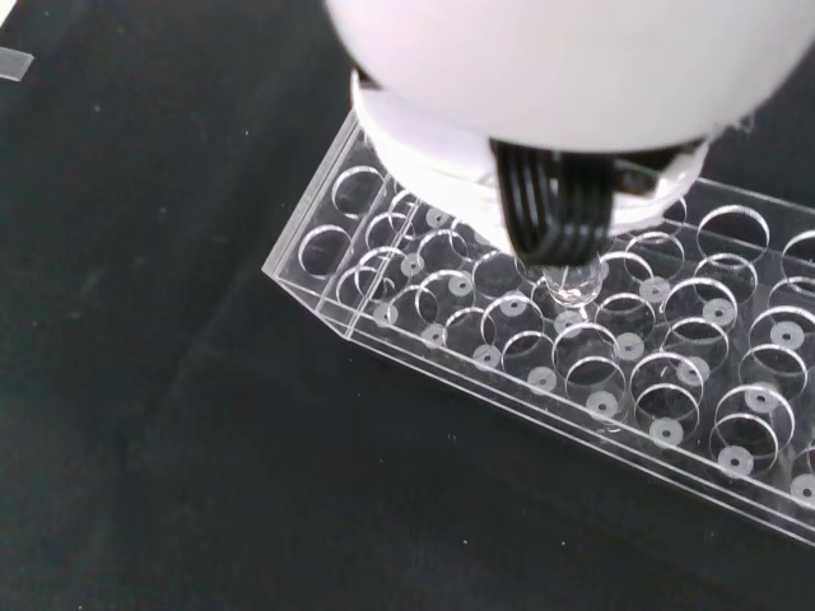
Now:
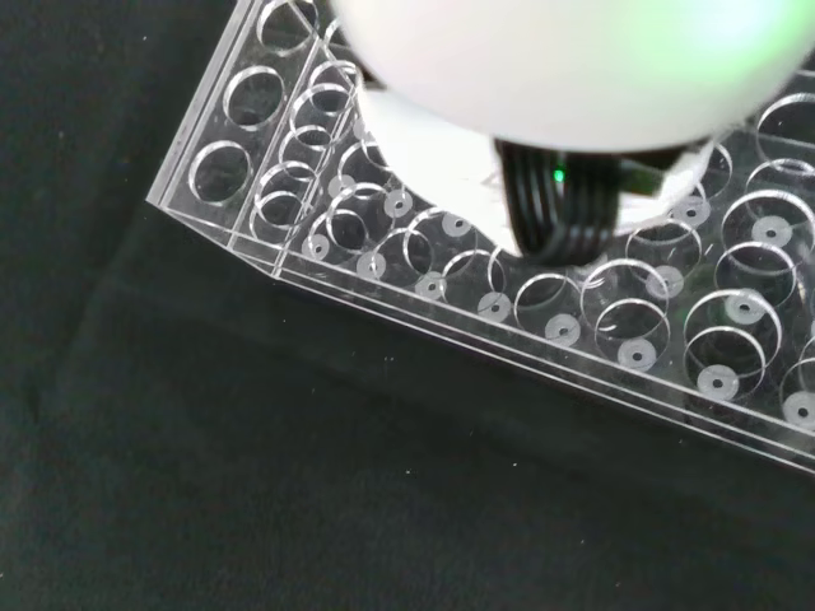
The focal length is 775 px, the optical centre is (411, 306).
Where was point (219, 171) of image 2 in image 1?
[321, 249]
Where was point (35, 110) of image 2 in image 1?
[140, 186]
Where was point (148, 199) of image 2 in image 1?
[263, 269]
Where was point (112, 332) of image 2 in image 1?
[199, 391]
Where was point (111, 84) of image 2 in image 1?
[212, 168]
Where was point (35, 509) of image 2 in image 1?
[114, 552]
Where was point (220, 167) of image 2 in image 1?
[323, 246]
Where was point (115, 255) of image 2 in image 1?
[206, 320]
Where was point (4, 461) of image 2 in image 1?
[88, 505]
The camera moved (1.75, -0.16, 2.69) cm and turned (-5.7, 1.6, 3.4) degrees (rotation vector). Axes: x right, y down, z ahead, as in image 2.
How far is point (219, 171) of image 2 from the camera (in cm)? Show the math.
Same point in image 1: (321, 249)
Lens distortion: small
With the camera's turn undone = (321, 249) rotated by (5.7, -1.6, -3.4) degrees = (292, 177)
Parallax in x = 292 − 219 = 73 px
Pixels from centre = 292 − 411 = -119 px
Depth = (focal length × move right − pixels from centre × move ahead) ÷ parallax = (775 × 1.75 − (-119) × 2.69) ÷ 73 = (1356.25 − (-320.11)) ÷ 73 = 1676.36 ÷ 73 = 23.0 cm
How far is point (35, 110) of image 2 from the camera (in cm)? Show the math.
Same point in image 1: (140, 186)
Lens distortion: small
With the camera's turn undone = (140, 186) rotated by (5.7, -1.6, -3.4) degrees = (101, 121)
Parallax in x = 101 − 35 = 66 px
Pixels from centre = 101 − 411 = -310 px
Depth = (focal length × move right − pixels from centre × move ahead) ÷ parallax = (775 × 1.75 − (-310) × 2.69) ÷ 66 = (1356.25 − (-833.9)) ÷ 66 = 2190.15 ÷ 66 = 33.2 cm
